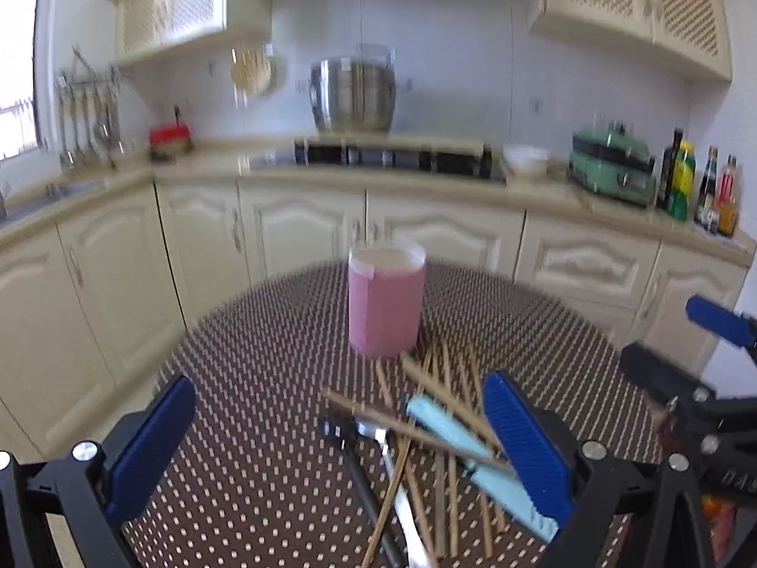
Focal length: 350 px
Before I do anything, I need to know how wide the pink cup @ x=384, y=274 is. A rough figure will do. Answer: 8 cm
Before I go further, how long is the pink cup @ x=384, y=274? A rough figure will do. Answer: 13 cm
Would you say the light blue handle @ x=505, y=488 or the dark-handled utensil @ x=336, y=427 is farther from the camera? Answer: The dark-handled utensil
